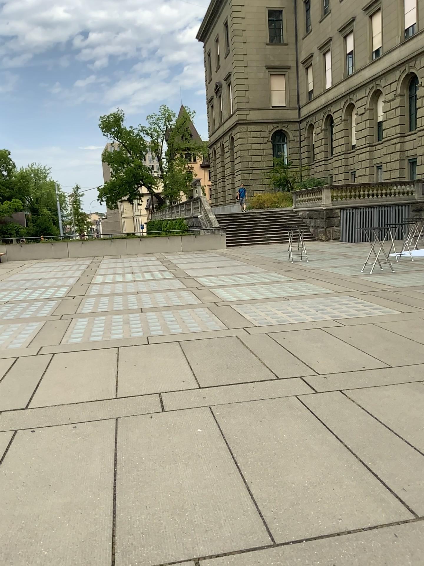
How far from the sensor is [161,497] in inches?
102

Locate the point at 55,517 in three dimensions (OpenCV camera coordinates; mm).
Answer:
(-823, 1230, 2453)

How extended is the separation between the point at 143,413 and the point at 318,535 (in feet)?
6.01

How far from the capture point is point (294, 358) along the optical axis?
4.94 meters

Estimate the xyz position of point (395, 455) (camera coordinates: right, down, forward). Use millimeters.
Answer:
(1136, 1083, 2928)

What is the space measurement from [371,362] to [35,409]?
10.3 ft

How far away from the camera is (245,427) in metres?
3.42

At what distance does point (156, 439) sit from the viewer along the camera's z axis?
3.27 meters

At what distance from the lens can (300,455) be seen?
2973 millimetres

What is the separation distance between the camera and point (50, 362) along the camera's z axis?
4977 millimetres

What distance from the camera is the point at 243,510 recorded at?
2.44 m

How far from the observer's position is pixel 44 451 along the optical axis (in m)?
3.18

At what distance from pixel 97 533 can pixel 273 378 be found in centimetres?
239

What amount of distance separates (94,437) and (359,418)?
1938 millimetres

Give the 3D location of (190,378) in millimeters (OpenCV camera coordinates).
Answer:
(-219, 920, 4477)

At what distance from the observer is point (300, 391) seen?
4051 millimetres
